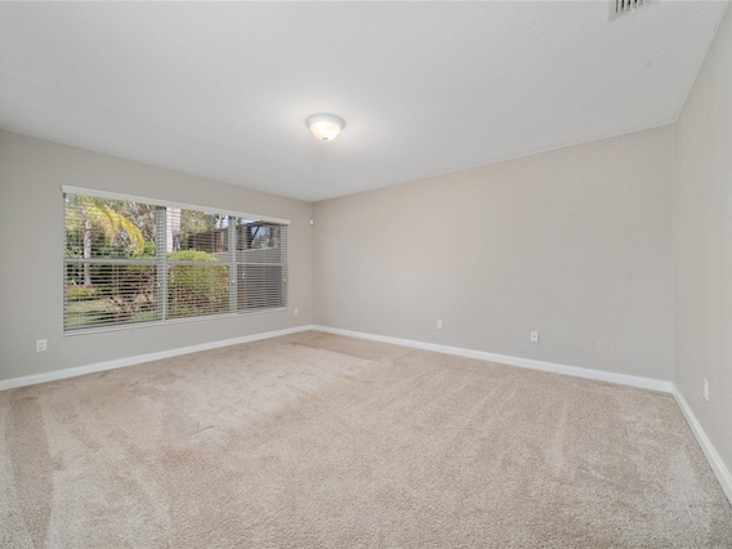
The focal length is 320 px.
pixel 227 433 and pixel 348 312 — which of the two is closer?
pixel 227 433

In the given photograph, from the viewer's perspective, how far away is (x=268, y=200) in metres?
5.41

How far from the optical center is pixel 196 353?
4.31 meters

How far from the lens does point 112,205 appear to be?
376 cm

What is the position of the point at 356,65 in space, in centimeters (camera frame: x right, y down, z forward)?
(-6, -138, 212)

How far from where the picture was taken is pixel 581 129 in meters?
3.09

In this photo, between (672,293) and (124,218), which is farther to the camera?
(124,218)

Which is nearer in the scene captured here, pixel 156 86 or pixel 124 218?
pixel 156 86

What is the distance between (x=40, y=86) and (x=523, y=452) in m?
4.22

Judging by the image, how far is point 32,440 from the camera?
2.14 metres

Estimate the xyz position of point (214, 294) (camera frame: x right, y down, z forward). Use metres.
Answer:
(-2.23, 0.29, 4.73)

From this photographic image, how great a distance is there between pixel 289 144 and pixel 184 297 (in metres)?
2.57

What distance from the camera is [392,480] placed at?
5.77 feet

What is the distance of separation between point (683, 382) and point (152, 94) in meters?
4.75

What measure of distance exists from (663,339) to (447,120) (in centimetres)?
284

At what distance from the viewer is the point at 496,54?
6.66ft

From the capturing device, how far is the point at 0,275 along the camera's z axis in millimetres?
3017

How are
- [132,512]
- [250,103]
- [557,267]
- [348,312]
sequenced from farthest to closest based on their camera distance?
1. [348,312]
2. [557,267]
3. [250,103]
4. [132,512]

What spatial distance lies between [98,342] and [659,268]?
5824mm

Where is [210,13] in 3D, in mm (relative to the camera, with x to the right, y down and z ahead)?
(-826, -1387, 1710)

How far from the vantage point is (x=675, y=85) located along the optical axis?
2366 millimetres

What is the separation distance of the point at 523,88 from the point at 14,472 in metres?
4.06

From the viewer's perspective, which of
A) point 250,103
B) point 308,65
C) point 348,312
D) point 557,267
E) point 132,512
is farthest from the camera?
point 348,312
